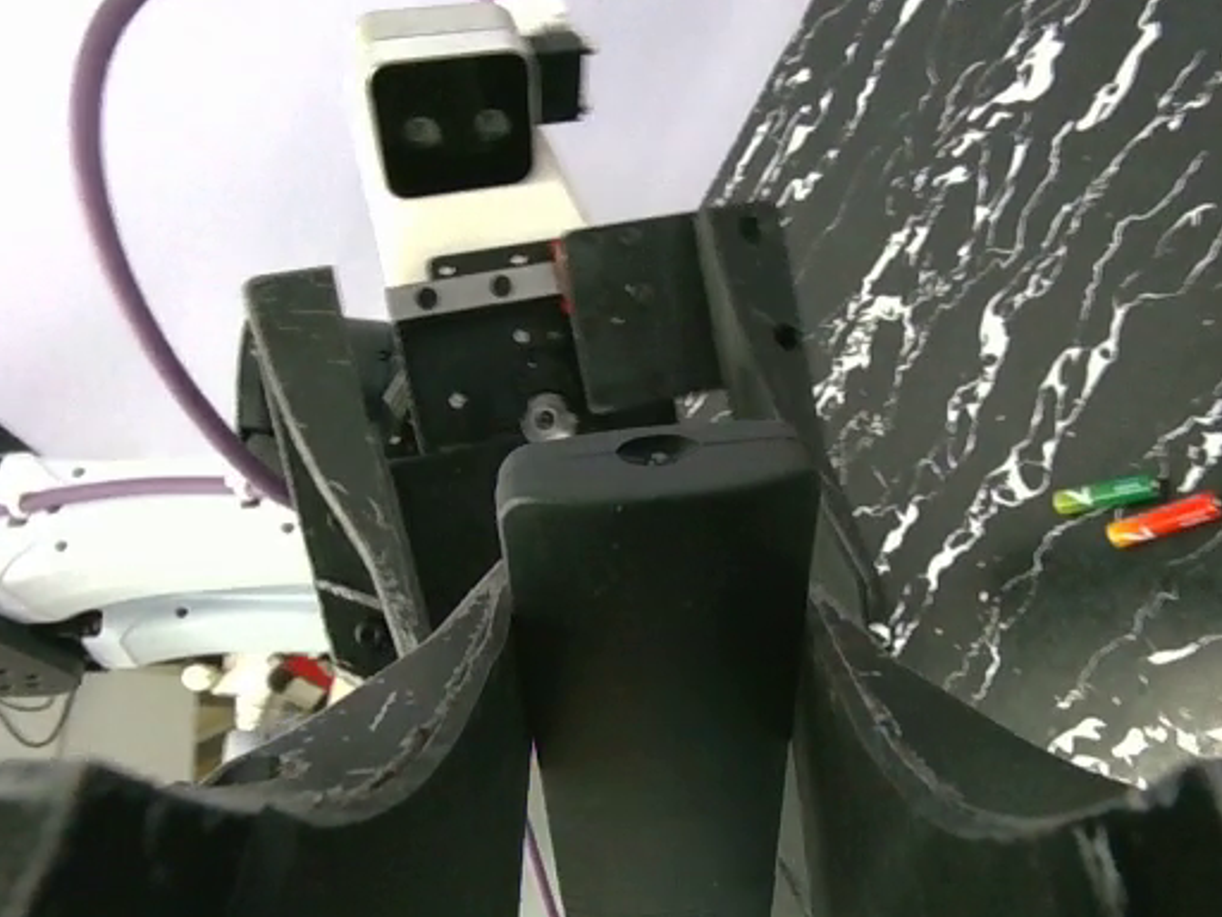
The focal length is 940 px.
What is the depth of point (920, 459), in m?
0.484
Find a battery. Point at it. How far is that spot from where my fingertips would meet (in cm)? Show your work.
Where the fingertips would meet: at (678, 607), depth ≈ 14.9 cm
Battery: at (1175, 517), depth ≈ 36.1 cm
Ahead = object depth - fingertip depth = 36.1 - 14.9 = 21.2 cm
Right of the fingertips ≈ 19.0 cm
Down from the fingertips ≈ -0.7 cm
Total distance = √(ahead² + right² + down²) = √(21.2² + 19.0² + (-0.7)²) = 28.5 cm
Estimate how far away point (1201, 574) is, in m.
0.356
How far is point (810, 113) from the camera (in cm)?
62.5
